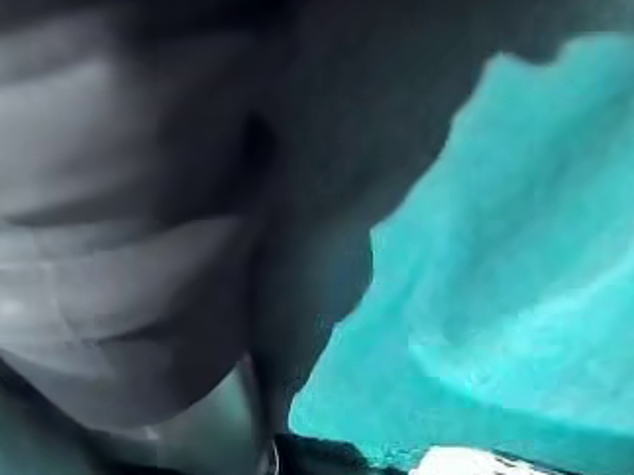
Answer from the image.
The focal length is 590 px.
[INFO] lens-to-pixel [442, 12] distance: 8.0 cm
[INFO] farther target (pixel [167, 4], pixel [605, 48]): pixel [605, 48]
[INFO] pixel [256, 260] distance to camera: 7.8 cm
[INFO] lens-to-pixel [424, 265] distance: 7.6 cm
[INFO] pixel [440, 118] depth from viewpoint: 7.7 cm
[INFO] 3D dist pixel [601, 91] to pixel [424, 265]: 2.7 cm
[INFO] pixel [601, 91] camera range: 7.4 cm
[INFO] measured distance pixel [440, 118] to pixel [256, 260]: 2.9 cm
